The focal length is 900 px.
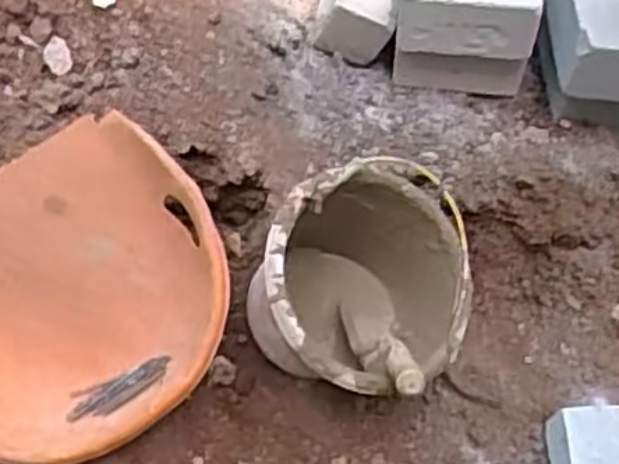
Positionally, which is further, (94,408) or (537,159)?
(537,159)

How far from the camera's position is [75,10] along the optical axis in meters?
1.33

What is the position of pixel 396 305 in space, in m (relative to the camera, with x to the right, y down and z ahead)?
(0.129, 0.109, 1.347)

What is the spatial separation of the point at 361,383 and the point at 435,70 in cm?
58.6

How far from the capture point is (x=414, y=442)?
1303 millimetres

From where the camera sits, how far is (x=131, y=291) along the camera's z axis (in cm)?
129.4

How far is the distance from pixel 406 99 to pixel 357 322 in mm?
385

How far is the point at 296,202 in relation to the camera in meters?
1.14

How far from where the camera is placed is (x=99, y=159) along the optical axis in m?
1.27

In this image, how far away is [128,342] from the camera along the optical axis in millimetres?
1296

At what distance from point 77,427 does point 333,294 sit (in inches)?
16.29

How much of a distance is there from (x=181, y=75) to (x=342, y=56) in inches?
11.30

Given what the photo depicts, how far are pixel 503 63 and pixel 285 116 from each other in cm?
36.1

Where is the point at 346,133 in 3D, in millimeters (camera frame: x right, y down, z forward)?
(59, -157, 1423)

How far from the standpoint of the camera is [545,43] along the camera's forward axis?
1299mm

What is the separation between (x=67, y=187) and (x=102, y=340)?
22.5 cm

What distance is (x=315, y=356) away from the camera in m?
1.09

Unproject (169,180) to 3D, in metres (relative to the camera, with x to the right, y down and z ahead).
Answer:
(-0.198, -0.073, 1.269)

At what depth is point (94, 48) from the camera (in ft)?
4.35
